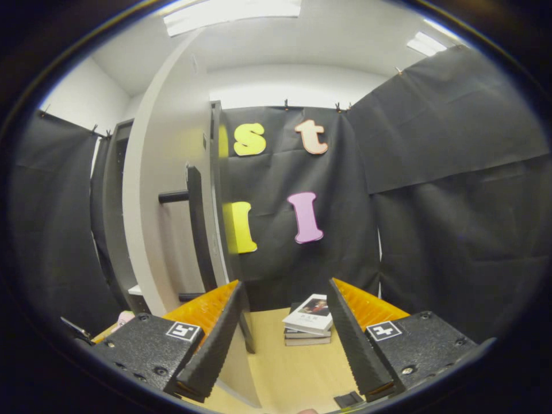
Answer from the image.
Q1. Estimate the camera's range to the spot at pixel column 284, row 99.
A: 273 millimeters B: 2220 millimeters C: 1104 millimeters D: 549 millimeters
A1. C: 1104 millimeters

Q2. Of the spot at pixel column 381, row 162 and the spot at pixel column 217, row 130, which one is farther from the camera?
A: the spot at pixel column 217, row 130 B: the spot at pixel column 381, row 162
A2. B: the spot at pixel column 381, row 162

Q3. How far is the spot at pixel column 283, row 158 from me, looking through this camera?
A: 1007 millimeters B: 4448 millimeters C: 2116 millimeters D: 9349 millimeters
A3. A: 1007 millimeters

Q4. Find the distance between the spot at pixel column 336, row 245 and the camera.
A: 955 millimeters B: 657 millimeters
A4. A: 955 millimeters

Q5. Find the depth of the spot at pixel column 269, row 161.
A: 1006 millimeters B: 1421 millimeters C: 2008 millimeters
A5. A: 1006 millimeters

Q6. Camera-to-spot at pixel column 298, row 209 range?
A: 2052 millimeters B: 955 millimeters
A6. B: 955 millimeters

